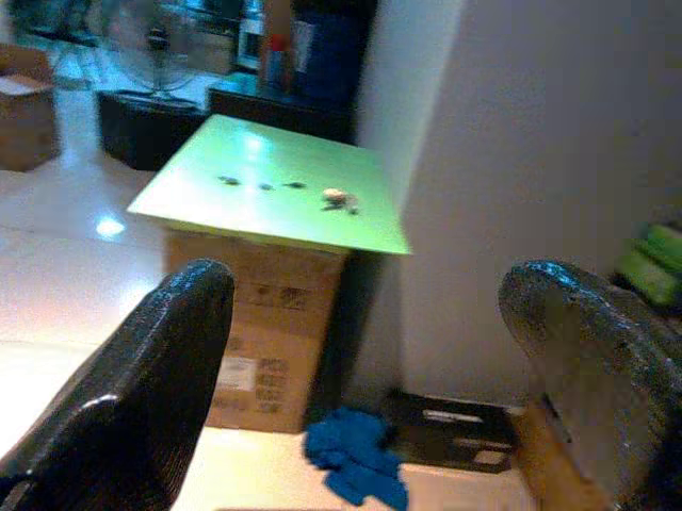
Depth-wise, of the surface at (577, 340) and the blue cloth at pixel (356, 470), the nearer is the surface at (577, 340).
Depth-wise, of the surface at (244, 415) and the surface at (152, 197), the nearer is the surface at (152, 197).
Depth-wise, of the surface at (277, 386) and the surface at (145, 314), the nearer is the surface at (145, 314).
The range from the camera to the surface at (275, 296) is 79.6 cm.
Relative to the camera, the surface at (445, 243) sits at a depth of 83.1 cm.
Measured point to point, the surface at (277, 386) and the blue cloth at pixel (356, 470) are 25.4 cm apart.
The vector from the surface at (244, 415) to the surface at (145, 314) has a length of 95.3 cm.
